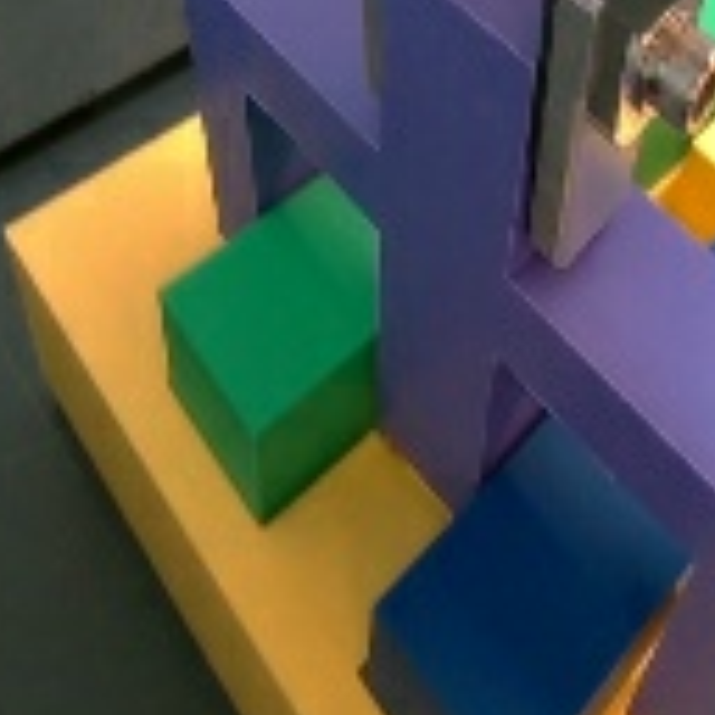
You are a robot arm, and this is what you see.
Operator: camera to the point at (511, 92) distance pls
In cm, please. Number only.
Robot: 12.2
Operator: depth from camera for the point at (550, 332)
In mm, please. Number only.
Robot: 140
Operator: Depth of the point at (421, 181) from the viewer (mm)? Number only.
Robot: 150
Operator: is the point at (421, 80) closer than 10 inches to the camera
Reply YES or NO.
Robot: YES
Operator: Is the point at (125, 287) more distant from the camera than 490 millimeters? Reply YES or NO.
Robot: NO
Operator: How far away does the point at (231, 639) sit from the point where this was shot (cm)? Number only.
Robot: 20.6
